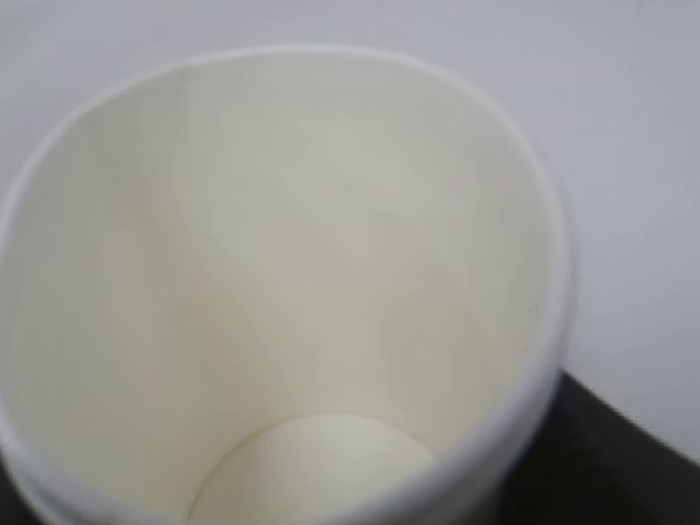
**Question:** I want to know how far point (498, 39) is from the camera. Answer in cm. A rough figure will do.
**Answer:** About 30 cm from the camera.

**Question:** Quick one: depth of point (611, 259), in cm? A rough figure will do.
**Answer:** 20 cm or so.

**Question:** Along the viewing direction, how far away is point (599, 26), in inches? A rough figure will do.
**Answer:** Looks like 12 in.

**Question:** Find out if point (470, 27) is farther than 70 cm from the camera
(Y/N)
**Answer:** N

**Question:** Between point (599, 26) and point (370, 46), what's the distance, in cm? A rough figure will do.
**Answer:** Estimated: 10 cm.

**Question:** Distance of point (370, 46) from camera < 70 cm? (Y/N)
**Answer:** Y

